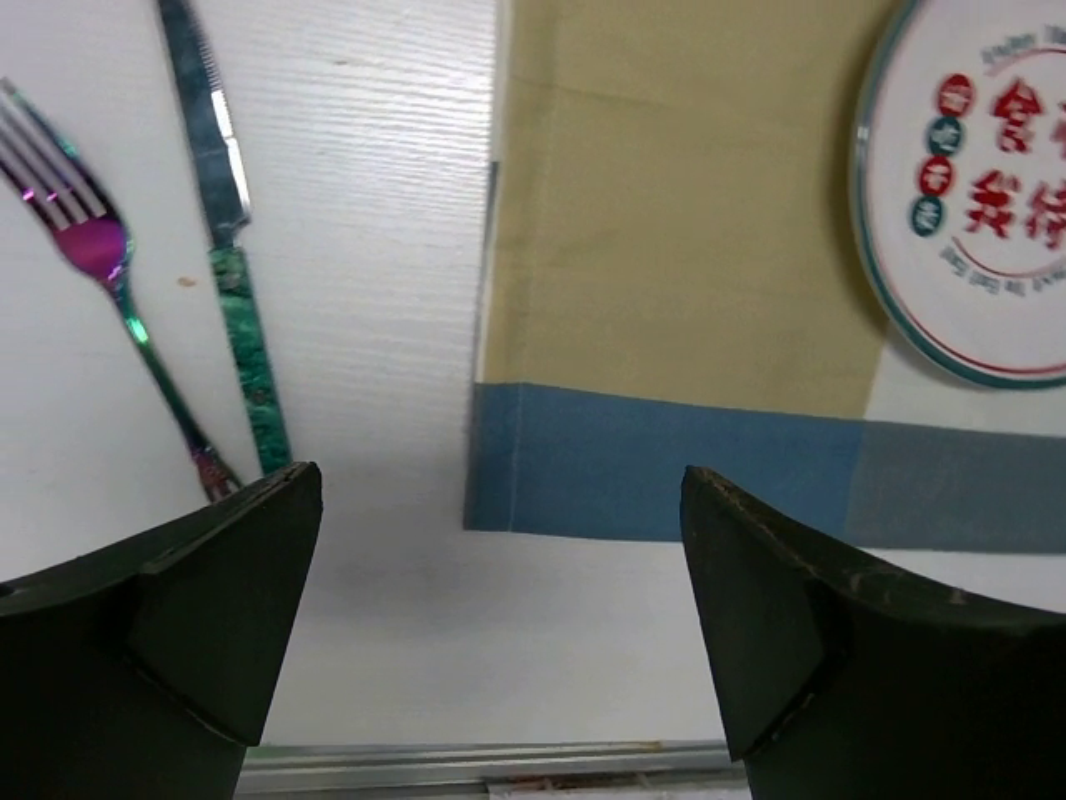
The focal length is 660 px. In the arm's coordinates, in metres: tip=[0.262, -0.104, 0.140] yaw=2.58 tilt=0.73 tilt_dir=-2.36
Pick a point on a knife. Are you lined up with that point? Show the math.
Knife: pixel (234, 284)
Where the gripper would land if it went straight down: (451, 392)
Error right in the picture ≈ -0.083 m
Error up in the picture ≈ 0.045 m
Picture right, in the arm's axes = (cos(yaw), sin(yaw)) = (cos(2.58), sin(2.58)) = (-0.846, 0.533)
Picture up, in the arm's axes = (-sin(yaw), cos(yaw)) = (-0.533, -0.846)
Move = error right * picture right + error up * picture up = -0.083 * (-0.846, 0.533) + 0.045 * (-0.533, -0.846) = (0.046, -0.082) m
Target = tip + move = (0.262, -0.104) + (0.046, -0.082) = (0.308, -0.186) m
Length of the move = sqrt(0.046^2 + (-0.082)^2) = 0.094 m
Lined up (within 0.02 m)? 0.094 >= 0.02, so no
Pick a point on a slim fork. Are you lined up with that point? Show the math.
Slim fork: pixel (100, 275)
Where the gripper would land if it went straight down: (451, 392)
Error right in the picture ≈ -0.131 m
Error up in the picture ≈ 0.048 m
Picture right, in the arm's axes = (cos(yaw), sin(yaw)) = (cos(2.58), sin(2.58)) = (-0.846, 0.533)
Picture up, in the arm's axes = (-sin(yaw), cos(yaw)) = (-0.533, -0.846)
Move = error right * picture right + error up * picture up = -0.131 * (-0.846, 0.533) + 0.048 * (-0.533, -0.846) = (0.085, -0.110) m
Target = tip + move = (0.262, -0.104) + (0.085, -0.110) = (0.347, -0.214) m
Length of the move = sqrt(0.085^2 + (-0.110)^2) = 0.139 m
Lined up (within 0.02 m)? 0.139 >= 0.02, so no
